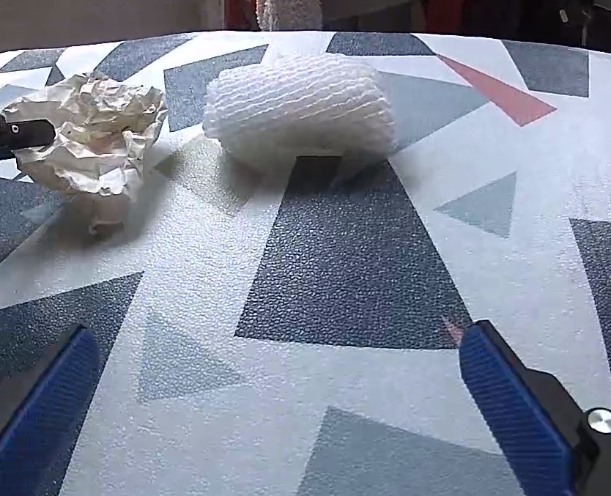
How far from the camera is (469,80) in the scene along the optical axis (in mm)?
357

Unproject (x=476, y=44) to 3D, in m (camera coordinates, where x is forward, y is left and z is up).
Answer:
(0.405, -0.179, 0.204)

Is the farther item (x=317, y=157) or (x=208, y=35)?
(x=208, y=35)

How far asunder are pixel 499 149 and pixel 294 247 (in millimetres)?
163

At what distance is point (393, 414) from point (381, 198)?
13.4 cm

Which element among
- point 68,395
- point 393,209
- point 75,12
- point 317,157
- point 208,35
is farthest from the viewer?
point 75,12

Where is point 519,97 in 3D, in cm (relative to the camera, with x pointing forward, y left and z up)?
(33.6, -18.2, 12.2)

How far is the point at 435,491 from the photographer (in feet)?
0.523

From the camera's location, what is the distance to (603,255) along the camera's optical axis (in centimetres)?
22.4

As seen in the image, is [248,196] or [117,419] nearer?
[117,419]

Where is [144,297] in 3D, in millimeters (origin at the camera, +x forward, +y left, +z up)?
(237, 88, -29)

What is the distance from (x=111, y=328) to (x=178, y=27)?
1146 millimetres

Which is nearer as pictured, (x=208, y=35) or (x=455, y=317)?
(x=455, y=317)

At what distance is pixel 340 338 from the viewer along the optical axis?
0.212 metres

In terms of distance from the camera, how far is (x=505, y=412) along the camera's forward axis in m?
0.092

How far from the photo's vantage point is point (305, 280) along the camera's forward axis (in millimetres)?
237

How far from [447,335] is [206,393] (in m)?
0.116

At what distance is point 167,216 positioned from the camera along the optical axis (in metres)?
0.277

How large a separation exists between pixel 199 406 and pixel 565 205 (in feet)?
0.789

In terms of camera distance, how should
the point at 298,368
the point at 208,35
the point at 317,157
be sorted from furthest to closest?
1. the point at 208,35
2. the point at 317,157
3. the point at 298,368

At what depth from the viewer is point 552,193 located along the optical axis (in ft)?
0.852

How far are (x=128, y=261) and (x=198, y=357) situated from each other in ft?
0.271

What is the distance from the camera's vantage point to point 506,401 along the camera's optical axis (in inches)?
3.60
